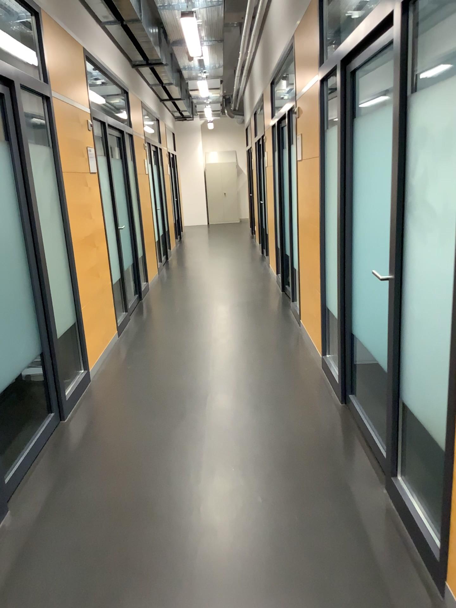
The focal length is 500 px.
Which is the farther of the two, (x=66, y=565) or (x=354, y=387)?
(x=354, y=387)

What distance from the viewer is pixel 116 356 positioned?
432 cm

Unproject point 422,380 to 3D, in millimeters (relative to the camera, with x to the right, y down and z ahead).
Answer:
(748, 316, 1922)

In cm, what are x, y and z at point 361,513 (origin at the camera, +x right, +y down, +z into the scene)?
(59, 95, 223)

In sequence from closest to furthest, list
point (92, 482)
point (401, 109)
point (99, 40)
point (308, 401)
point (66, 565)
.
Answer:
point (401, 109) → point (66, 565) → point (92, 482) → point (308, 401) → point (99, 40)

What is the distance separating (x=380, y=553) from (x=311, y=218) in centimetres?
255

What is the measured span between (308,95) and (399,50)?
1.83 m

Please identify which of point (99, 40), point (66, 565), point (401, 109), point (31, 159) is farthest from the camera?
point (99, 40)

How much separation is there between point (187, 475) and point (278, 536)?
0.64 metres

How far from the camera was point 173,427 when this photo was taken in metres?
3.09

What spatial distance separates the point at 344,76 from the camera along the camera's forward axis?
2.80 m

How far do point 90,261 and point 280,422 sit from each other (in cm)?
200

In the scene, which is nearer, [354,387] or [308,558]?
[308,558]

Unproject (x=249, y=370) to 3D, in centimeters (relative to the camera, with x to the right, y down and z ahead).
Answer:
(17, 57, 393)

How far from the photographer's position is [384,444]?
2.45m

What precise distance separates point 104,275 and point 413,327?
3.03m

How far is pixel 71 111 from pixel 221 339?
7.51 feet

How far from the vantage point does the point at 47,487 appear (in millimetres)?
2535

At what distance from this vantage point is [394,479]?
237 centimetres

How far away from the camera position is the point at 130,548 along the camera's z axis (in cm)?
209

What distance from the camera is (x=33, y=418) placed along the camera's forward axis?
319 cm

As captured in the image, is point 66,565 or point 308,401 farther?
point 308,401

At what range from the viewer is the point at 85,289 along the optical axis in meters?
3.88
